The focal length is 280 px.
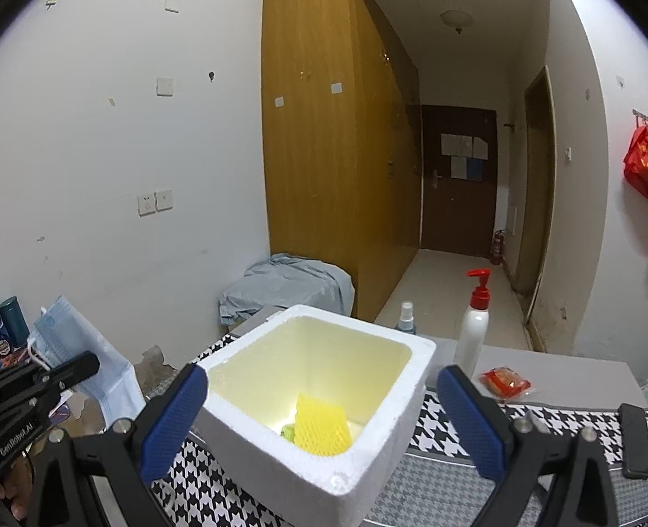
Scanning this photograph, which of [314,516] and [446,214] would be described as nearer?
[314,516]

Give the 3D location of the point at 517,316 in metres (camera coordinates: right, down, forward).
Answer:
(1.681, 0.416, 1.932)

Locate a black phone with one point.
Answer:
[634,440]

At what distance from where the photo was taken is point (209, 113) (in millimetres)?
1158

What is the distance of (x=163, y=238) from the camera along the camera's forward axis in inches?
41.54

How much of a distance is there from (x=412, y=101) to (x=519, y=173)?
143.9 centimetres

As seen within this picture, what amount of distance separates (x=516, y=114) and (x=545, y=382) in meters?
3.243

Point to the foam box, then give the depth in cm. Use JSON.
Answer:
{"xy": [348, 458], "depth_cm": 13.4}

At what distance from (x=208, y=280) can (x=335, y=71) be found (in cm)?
129.1

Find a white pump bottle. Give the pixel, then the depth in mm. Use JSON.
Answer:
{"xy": [472, 331], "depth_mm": 323}

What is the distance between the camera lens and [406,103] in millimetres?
2408

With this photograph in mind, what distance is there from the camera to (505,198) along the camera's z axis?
10.004 ft

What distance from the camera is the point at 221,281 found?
1404 mm

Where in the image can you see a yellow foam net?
(321,426)

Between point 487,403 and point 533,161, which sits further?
point 533,161

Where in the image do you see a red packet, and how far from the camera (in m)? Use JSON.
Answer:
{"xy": [503, 382], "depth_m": 0.343}

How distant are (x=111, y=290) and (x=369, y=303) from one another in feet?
5.033

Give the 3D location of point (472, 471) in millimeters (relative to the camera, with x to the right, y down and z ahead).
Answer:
(185, 248, 229)

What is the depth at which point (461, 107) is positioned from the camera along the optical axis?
9.648 ft

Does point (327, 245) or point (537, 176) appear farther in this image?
point (537, 176)

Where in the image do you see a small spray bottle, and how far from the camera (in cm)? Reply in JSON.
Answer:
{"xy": [406, 318], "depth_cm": 39.9}

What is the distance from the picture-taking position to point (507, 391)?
32.5cm

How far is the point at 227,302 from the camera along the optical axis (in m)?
1.335
